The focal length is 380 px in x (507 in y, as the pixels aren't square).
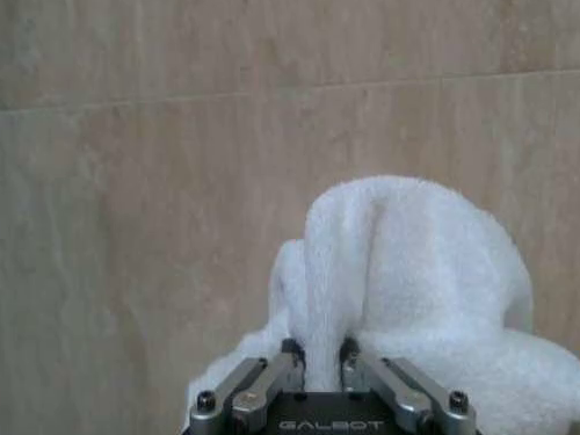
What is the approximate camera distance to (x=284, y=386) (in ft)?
0.493

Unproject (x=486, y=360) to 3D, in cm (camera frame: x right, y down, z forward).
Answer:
(8.7, 4.7, 16.2)

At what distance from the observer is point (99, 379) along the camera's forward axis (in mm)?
278

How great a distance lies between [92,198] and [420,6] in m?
0.237

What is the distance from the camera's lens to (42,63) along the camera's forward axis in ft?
0.819

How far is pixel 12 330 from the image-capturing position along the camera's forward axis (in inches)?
10.94

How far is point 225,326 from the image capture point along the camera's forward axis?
267 millimetres

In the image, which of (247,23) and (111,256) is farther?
(111,256)

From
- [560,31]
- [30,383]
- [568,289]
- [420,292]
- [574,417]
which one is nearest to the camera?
[574,417]

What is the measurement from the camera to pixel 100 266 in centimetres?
26.6

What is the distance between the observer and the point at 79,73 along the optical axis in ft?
0.817

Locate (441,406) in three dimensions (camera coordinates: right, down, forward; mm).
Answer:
(52, 48, 124)

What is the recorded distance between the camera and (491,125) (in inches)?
9.41

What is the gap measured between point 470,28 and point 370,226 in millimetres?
124

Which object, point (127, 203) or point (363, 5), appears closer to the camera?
point (363, 5)

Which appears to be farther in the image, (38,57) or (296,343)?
(38,57)

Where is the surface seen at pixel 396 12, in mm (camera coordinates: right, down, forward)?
(66, -96, 232)

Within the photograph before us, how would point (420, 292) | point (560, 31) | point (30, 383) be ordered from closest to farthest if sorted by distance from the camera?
point (420, 292)
point (560, 31)
point (30, 383)

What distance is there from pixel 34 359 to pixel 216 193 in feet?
0.559

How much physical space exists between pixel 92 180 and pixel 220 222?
9.1cm

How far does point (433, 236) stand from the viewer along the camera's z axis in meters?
0.191

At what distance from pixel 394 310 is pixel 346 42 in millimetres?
130

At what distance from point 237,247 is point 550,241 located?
0.701ft
